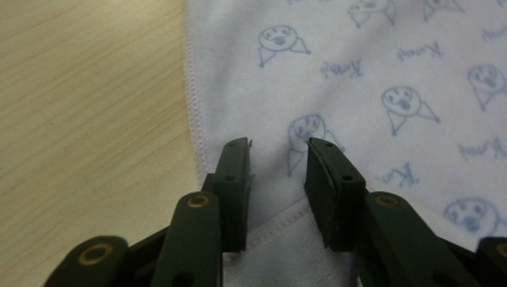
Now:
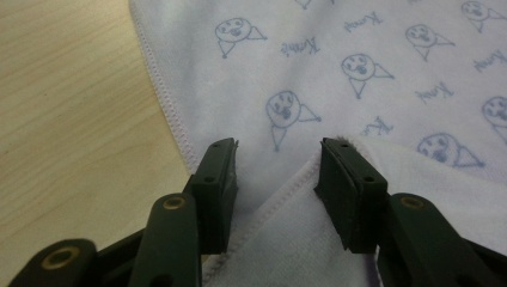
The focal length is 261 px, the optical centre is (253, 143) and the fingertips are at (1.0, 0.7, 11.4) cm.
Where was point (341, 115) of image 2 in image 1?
[368, 150]
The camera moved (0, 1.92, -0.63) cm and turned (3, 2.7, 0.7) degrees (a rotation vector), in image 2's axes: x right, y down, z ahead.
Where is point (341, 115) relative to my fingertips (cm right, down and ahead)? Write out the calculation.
In image 1: (368, 150)
Lens distortion: small
With the camera's turn undone = (368, 150) rotated by (-3, -2.7, -0.7) degrees = (354, 162)
Parallax in y = 162 - 115 = 47 px
Pixels from centre = 162 - 143 = 19 px
Depth = (focal length × move down - pixels from centre × move ahead) / parallax = (261 × 1.92 - 19 × (-0.63)) / 47 = (501.12 - (-11.97)) / 47 = 513.09 / 47 = 10.9 cm
Right of the camera = (x - centre x) × depth / focal length = (341 - 253) × 10.9 / 261 = 3.7 cm
Down from the camera = (y - centre y) × depth / focal length = (115 - 143) × 10.9 / 261 = -1.2 cm
From the fingertips = (right, down, depth) - fingertips = (3.7, -1.2, 10.9) - (1.0, 0.7, 11.4) = (2.7, -1.9, -0.5) cm
Between the fingers? no
